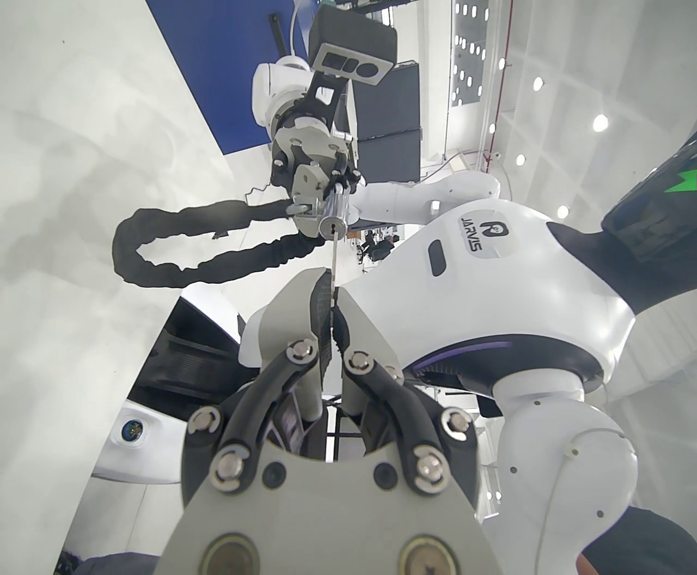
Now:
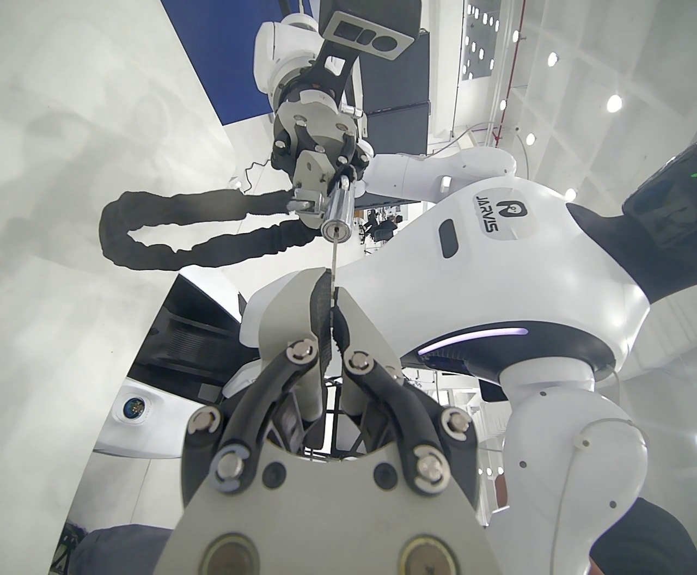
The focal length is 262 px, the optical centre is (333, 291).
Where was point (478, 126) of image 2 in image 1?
[469, 149]
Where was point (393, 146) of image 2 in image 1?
[385, 171]
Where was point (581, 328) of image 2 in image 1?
[567, 340]
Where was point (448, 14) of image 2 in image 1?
[437, 45]
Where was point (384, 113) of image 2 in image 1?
[377, 139]
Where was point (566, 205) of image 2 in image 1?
[546, 223]
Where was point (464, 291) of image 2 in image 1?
[453, 307]
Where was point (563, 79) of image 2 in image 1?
[549, 102]
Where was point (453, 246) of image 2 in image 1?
[441, 265]
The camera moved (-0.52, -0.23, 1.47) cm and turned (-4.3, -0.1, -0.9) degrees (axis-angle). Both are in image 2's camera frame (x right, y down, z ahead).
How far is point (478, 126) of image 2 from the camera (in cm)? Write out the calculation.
In image 1: (469, 149)
Lens distortion: too large to triangulate
Depth ~ 558.4 cm
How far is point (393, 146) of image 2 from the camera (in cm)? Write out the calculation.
In image 1: (385, 171)
Lens distortion: small
With the camera's turn undone = (385, 171) rotated by (4.3, 0.1, 0.9) degrees = (390, 147)
Parallax in x = 390 - 393 = -3 px, too small to triangulate
Depth ~ 365.4 cm
